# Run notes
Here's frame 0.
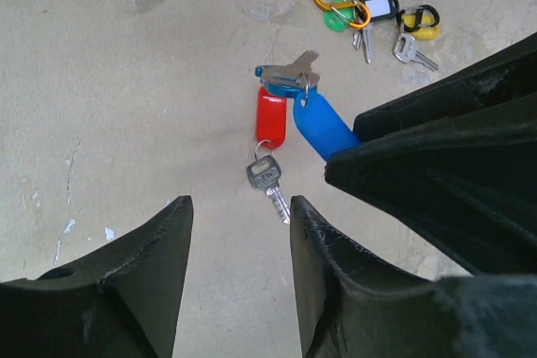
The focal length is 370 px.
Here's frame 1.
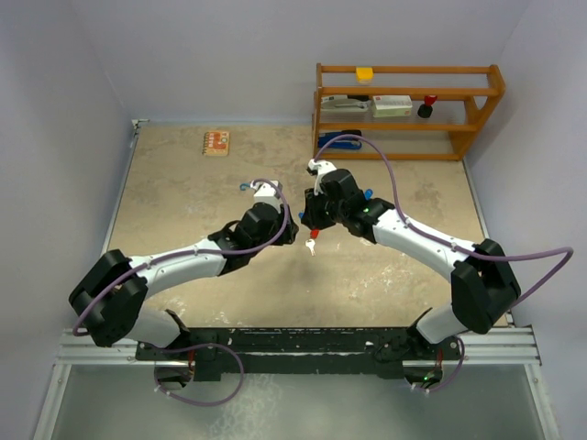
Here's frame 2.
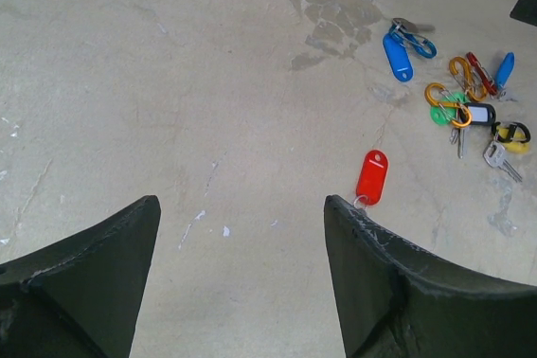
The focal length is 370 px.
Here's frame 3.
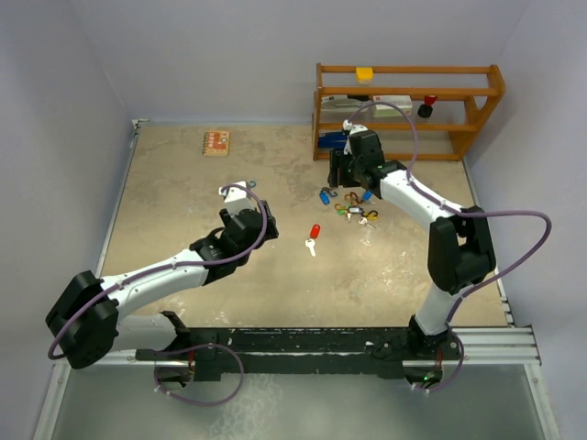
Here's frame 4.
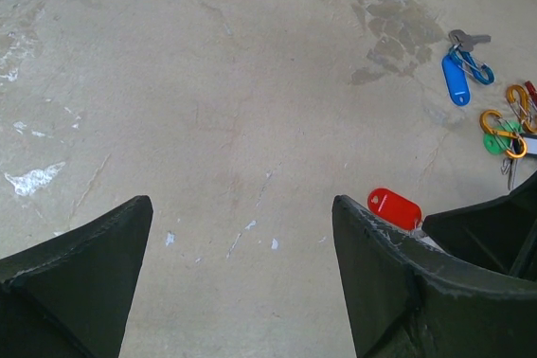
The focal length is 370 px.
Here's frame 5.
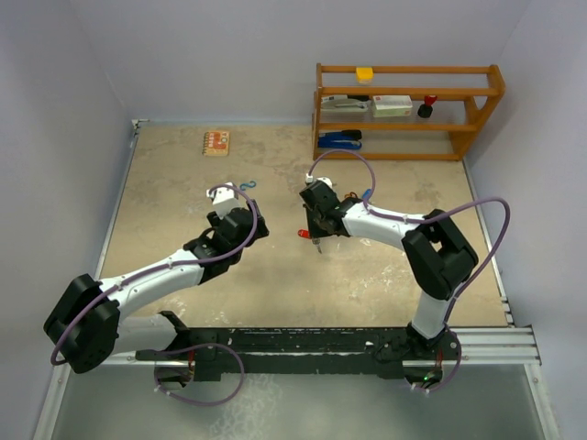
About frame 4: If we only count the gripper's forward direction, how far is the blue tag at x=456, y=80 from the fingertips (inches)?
7.1
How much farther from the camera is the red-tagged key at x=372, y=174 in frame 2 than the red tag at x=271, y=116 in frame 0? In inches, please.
1.7
